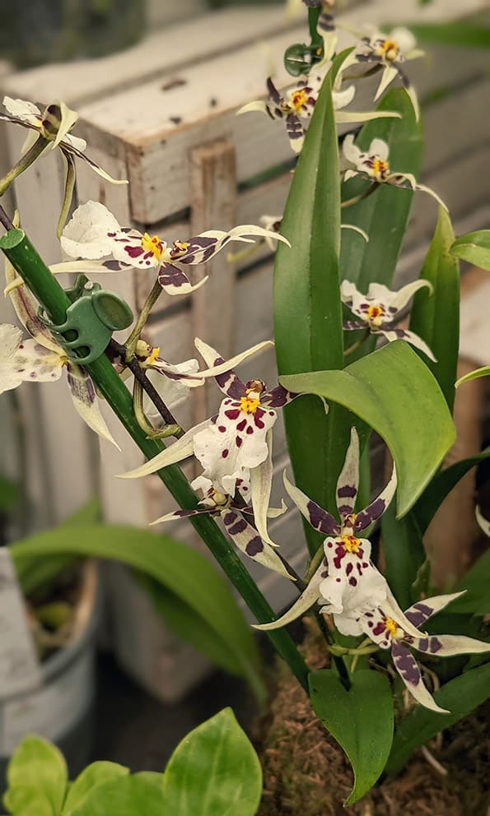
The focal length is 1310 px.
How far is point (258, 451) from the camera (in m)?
0.467
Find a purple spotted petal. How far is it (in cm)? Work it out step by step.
Pixel: (348, 478)
Endpoints: (343, 521), (355, 428)
Apparent size = √((355 - 343)² + (521 - 428)²) = 94 px
True size ≈ 3.7 cm
Distance from the camera = focal length × true size / apparent size = 1310 × 3.7 / 94 = 51.6 cm
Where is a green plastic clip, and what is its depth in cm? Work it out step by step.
Pixel: (89, 320)
Endpoints: (67, 354), (109, 292)
Apparent size = √((109 - 67)² + (354 - 292)²) = 75 px
True size ≈ 2.6 cm
Distance from the camera = focal length × true size / apparent size = 1310 × 2.6 / 75 = 45.4 cm
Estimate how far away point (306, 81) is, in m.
0.574
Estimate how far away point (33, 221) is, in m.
0.528
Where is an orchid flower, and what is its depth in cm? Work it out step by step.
Pixel: (143, 248)
Endpoints: (61, 243), (288, 244)
Apparent size = √((288 - 61)² + (244 - 243)²) = 227 px
True size ≈ 8.1 cm
Distance from the camera = focal length × true size / apparent size = 1310 × 8.1 / 227 = 46.7 cm
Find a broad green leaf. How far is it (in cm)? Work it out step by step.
Pixel: (311, 304)
Endpoints: (311, 547), (344, 53)
Apparent size = √((344 - 311)² + (547 - 53)²) = 495 px
True size ≈ 19.7 cm
Distance from the camera = focal length × true size / apparent size = 1310 × 19.7 / 495 = 52.1 cm
